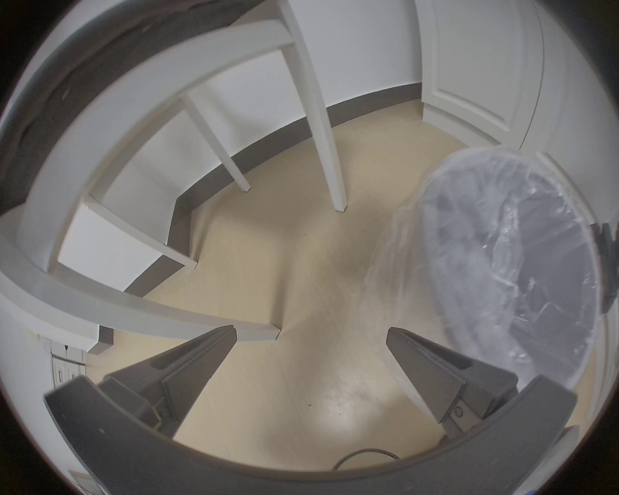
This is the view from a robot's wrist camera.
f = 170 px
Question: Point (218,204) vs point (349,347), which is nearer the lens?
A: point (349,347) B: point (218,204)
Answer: A: point (349,347)

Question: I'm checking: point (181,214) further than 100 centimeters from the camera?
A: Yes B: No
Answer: B: No

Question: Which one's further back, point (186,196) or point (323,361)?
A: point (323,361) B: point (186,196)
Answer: B: point (186,196)

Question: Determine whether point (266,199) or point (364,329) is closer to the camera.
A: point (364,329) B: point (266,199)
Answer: A: point (364,329)

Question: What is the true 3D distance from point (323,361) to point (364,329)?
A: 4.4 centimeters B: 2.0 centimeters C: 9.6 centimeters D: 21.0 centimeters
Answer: C: 9.6 centimeters

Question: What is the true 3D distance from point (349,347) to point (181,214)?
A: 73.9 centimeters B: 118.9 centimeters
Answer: A: 73.9 centimeters

